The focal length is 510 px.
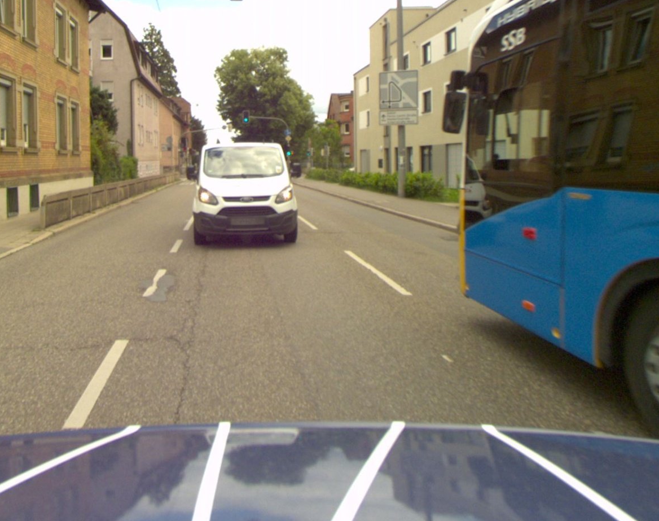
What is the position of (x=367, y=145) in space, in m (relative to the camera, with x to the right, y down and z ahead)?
(2.90, -9.87, 44.43)

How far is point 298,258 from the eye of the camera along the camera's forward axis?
8986 millimetres

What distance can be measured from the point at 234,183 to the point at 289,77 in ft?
209

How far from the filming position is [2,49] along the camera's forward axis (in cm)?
1152

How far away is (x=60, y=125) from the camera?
55.9 feet

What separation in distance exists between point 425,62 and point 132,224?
23555mm

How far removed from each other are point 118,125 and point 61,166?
10.7 metres

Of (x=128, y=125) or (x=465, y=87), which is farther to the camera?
(x=128, y=125)

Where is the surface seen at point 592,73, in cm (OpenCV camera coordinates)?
(154, -115, 333)

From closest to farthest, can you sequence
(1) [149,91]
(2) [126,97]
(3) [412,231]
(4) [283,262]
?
1. (4) [283,262]
2. (3) [412,231]
3. (2) [126,97]
4. (1) [149,91]

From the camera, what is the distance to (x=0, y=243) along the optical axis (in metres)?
9.85

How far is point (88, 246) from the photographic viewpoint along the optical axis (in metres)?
10.2

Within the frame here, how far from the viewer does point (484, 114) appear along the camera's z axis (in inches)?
983

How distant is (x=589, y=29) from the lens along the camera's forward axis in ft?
10.6

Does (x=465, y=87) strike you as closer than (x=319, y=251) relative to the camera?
No

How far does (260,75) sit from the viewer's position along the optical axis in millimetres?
64023

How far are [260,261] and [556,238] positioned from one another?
9669 mm

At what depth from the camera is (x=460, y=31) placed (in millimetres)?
26334

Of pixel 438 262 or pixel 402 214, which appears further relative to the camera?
pixel 402 214

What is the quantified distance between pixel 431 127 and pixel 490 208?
16759mm

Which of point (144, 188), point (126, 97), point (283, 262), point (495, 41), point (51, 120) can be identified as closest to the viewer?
point (283, 262)

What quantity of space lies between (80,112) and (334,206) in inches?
428

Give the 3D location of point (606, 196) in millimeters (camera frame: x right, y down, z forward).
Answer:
(1871, -488, 4045)
